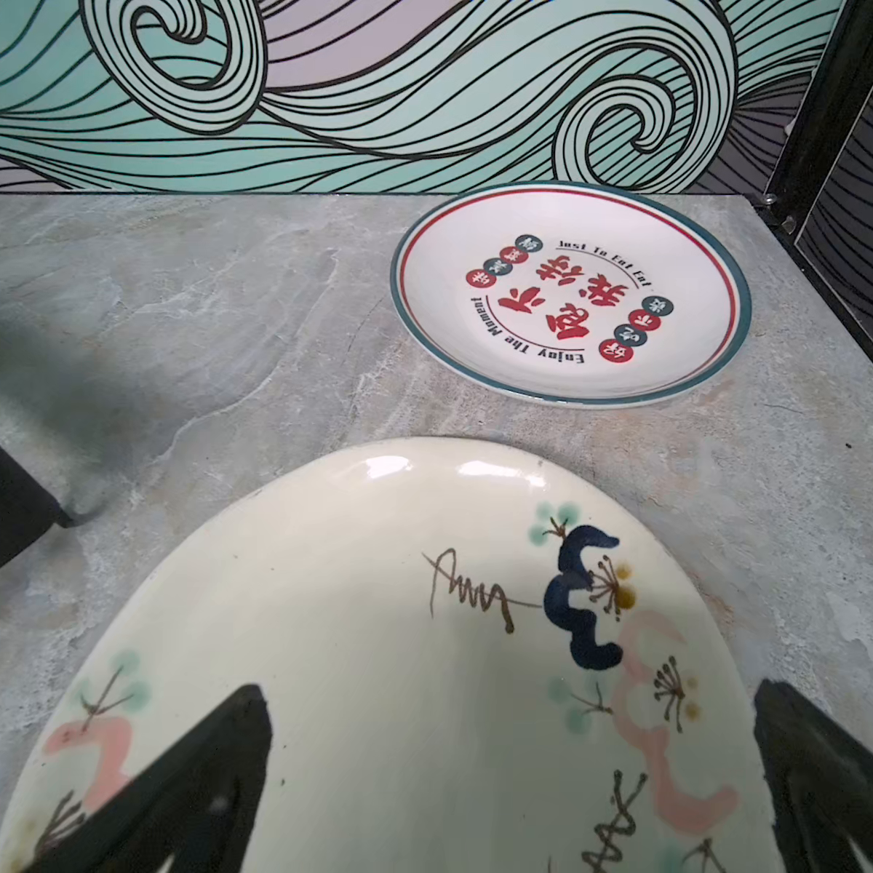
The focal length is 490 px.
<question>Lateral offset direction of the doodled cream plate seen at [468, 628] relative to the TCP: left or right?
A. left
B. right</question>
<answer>A</answer>
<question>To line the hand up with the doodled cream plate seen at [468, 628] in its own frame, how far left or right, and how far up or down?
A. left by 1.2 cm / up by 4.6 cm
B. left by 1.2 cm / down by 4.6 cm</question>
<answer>B</answer>
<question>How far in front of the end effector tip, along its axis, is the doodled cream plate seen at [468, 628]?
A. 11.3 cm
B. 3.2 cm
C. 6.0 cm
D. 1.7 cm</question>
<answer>C</answer>
